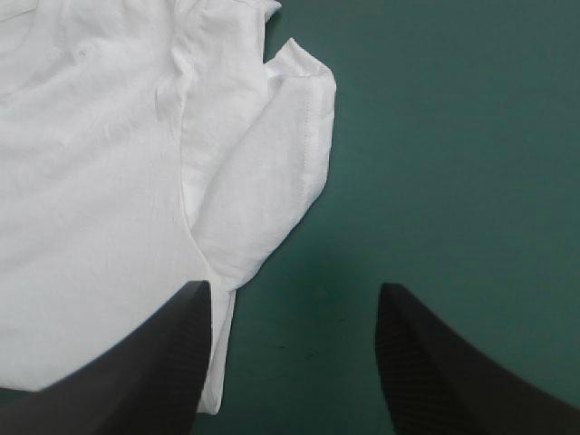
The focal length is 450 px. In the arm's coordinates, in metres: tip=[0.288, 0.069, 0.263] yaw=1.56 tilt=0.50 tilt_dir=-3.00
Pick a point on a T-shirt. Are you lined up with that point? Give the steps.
T-shirt: pixel (164, 156)
Going straight down, the gripper lands at: (311, 280)
Gap right in the picture ≈ -0.103 m
Gap up in the picture ≈ 0.083 m
Picture right, in the arm's axes = (cos(yaw), sin(yaw)) = (cos(1.56), sin(1.56)) = (0.011, 1.000)
Picture up, in the arm's axes = (-sin(yaw), cos(yaw)) = (-1.000, 0.011)
Move = gap right * picture right + gap up * picture up = -0.103 * (0.011, 1.000) + 0.083 * (-1.000, 0.011) = (-0.084, -0.102) m
Target = tip + move = (0.288, 0.069) + (-0.084, -0.102) = (0.204, -0.033) m
Distance to move = sqrt((-0.084)^2 + (-0.102)^2) = 0.132 m
Lined up (within 0.02 m)? 0.132 >= 0.02, so no
